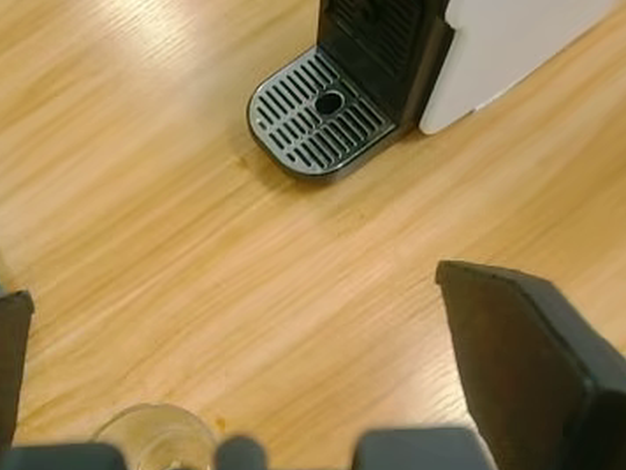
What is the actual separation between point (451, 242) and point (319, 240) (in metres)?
0.086

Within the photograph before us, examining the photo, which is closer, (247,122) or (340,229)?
(340,229)

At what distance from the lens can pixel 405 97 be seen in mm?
346

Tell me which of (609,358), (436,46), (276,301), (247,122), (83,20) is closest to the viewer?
(609,358)

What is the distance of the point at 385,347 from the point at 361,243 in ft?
0.236

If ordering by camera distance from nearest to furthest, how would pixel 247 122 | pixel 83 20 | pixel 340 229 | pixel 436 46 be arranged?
pixel 436 46
pixel 340 229
pixel 247 122
pixel 83 20

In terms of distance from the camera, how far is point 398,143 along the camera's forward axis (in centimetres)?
39.3

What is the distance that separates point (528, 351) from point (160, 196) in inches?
12.36

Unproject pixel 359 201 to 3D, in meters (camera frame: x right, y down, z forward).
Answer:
(0.031, -0.022, 0.373)

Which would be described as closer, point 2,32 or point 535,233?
point 535,233

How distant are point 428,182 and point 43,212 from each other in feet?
0.882

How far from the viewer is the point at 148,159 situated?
0.378m

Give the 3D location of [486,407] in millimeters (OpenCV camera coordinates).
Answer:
(33, 33, 100)

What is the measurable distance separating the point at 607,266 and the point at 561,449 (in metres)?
0.320

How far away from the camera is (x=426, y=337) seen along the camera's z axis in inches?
13.22

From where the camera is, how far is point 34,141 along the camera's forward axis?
37.9 cm

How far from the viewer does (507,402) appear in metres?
0.094

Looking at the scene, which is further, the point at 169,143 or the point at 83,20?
the point at 83,20

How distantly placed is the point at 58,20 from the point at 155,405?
317mm

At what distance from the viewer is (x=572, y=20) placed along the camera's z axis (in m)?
0.395

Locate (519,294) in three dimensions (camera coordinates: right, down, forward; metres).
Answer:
(0.035, 0.011, 0.096)

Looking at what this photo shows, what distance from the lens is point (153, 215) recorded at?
1.182 feet

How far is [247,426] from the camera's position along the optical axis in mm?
305
